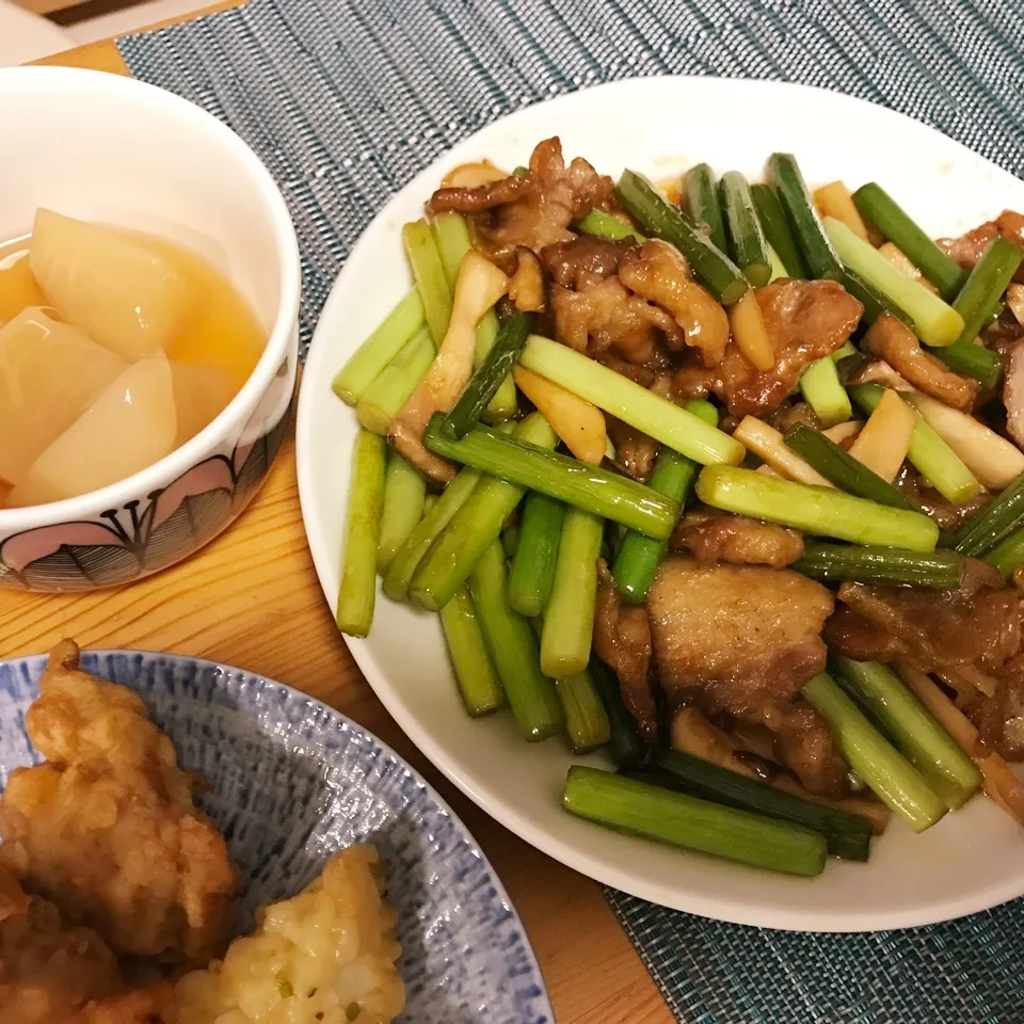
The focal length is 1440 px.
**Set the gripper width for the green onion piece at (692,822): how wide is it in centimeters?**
0.9 centimeters

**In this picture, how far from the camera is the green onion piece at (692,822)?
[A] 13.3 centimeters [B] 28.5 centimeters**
B

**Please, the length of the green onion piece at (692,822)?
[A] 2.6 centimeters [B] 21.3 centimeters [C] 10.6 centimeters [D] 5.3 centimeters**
D

